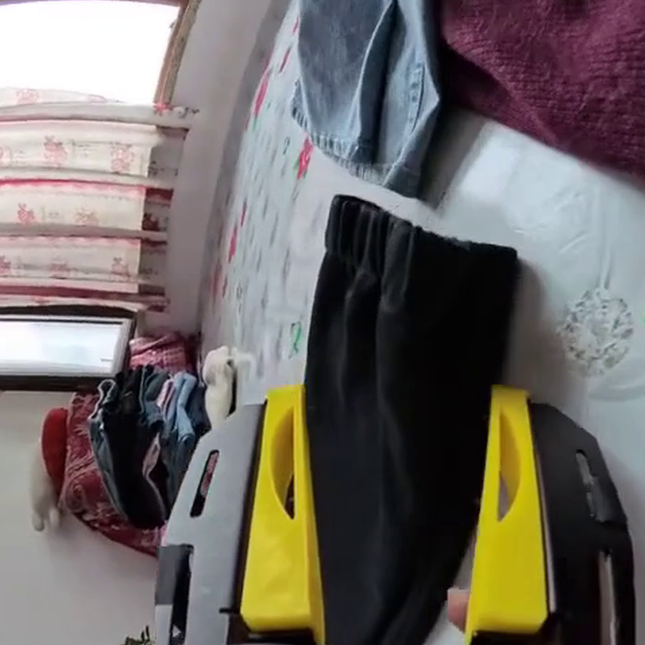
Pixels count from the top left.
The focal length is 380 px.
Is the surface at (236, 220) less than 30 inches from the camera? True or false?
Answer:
false
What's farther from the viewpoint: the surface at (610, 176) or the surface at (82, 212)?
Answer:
the surface at (82, 212)
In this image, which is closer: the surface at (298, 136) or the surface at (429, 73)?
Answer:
the surface at (429, 73)
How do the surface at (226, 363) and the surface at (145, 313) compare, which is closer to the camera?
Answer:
the surface at (226, 363)
